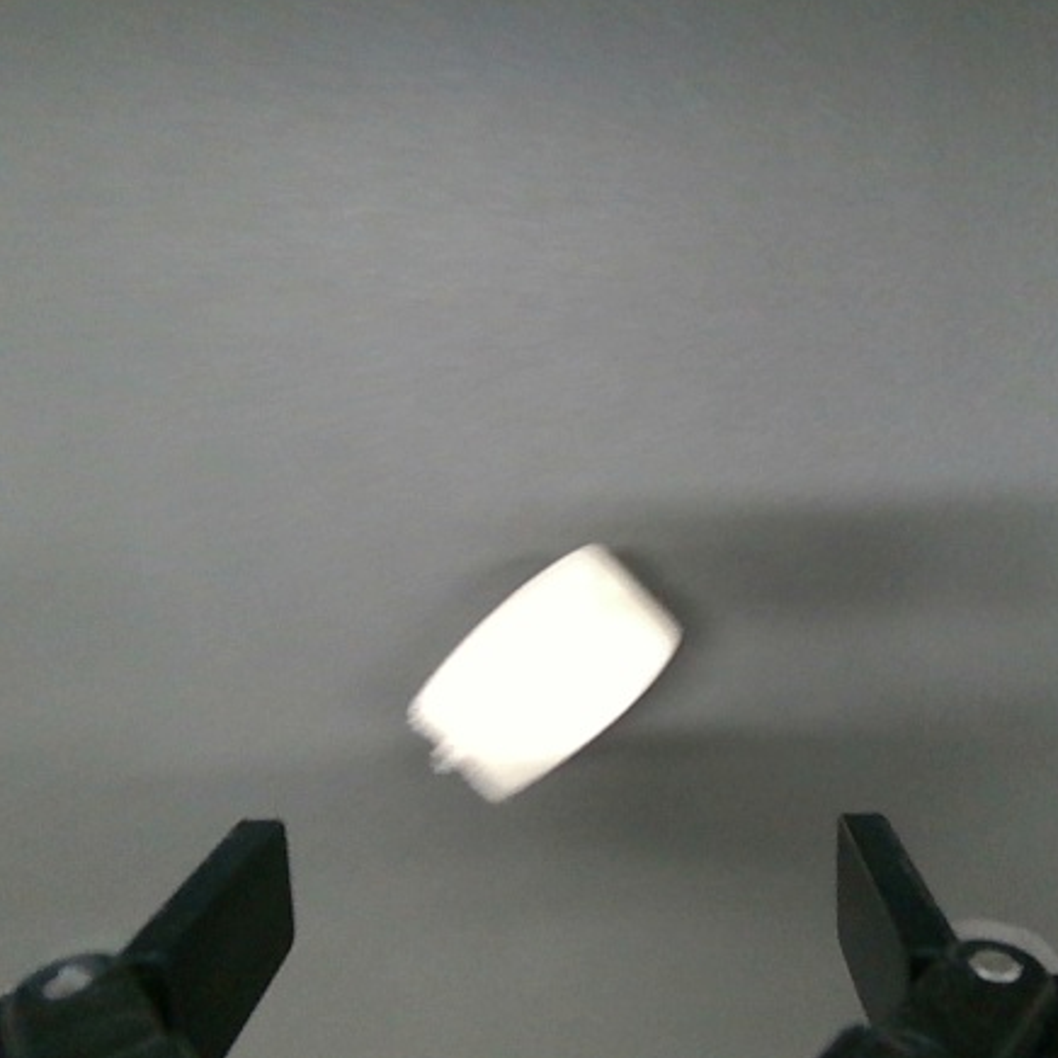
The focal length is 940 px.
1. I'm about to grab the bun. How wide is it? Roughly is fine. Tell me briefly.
Looks like 4 cm.
